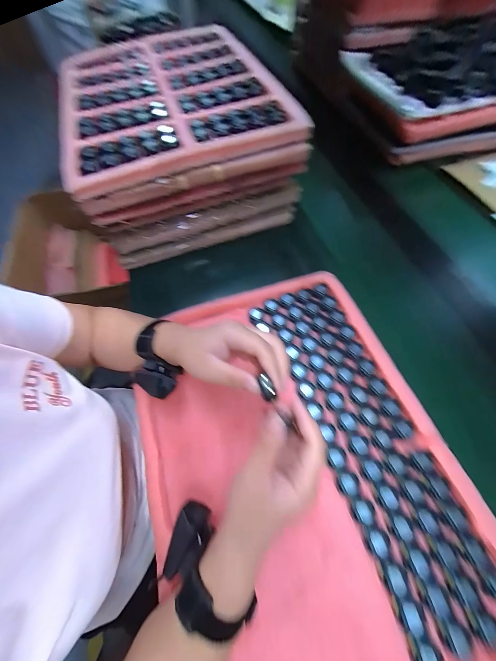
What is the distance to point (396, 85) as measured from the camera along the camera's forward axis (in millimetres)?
612

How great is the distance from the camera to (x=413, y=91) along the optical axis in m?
0.605

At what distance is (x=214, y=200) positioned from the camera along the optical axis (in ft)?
1.399

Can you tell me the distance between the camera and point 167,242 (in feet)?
1.535

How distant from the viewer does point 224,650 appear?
205mm

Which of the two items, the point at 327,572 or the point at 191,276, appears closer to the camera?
the point at 327,572

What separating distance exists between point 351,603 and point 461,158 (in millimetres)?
954

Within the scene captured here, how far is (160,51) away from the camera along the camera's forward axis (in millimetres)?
582

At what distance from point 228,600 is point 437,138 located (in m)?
0.987

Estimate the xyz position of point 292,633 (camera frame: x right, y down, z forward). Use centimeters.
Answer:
(4.6, 30.9, 23.8)

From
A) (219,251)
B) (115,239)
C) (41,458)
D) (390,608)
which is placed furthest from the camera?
(219,251)

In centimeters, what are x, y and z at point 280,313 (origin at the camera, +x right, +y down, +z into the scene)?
(5.6, -3.0, 40.3)

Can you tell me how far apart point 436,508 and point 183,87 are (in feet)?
2.567

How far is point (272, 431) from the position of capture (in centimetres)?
19.9

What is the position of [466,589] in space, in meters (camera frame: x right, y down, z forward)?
(0.228, 0.271, 0.245)

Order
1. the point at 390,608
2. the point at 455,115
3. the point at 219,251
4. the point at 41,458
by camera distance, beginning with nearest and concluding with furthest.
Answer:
the point at 41,458 < the point at 390,608 < the point at 219,251 < the point at 455,115

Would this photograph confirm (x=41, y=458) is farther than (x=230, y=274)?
No

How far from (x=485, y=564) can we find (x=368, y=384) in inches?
8.34

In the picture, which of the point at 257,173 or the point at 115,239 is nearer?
the point at 257,173

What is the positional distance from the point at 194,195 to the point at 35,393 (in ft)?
1.168

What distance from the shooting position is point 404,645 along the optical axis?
0.233m

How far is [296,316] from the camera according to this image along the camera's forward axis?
1.312 feet

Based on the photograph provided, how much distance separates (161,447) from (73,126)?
0.534 meters
